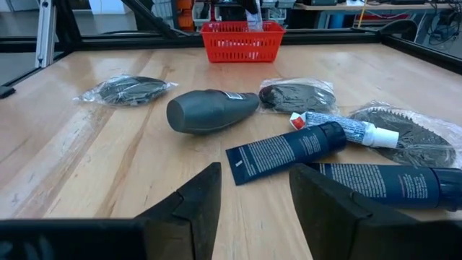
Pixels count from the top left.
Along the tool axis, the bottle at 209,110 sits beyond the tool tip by 5.1 inches.
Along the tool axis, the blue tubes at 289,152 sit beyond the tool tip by 3.5 inches.
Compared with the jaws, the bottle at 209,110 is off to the left.
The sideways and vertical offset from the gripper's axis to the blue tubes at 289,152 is 1.5 inches to the right and 1.3 inches down.
